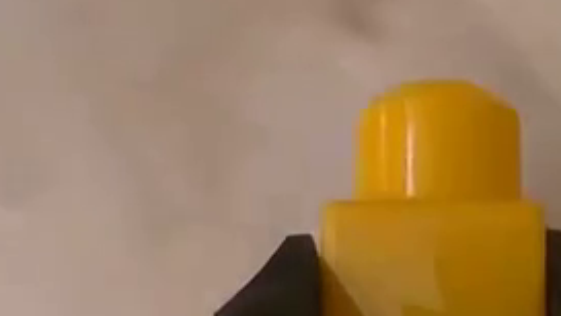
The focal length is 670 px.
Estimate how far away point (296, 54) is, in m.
0.204
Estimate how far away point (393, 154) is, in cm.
10.9
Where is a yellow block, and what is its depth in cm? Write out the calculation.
Pixel: (432, 245)
Edge pixels: (325, 288), (543, 288)
Apparent size = 543 - 325 = 218 px
Real size ≈ 3.2 cm
Depth = focal length × real size / apparent size = 670 × 3.2 / 218 = 9.8 cm
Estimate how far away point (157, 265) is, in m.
0.212
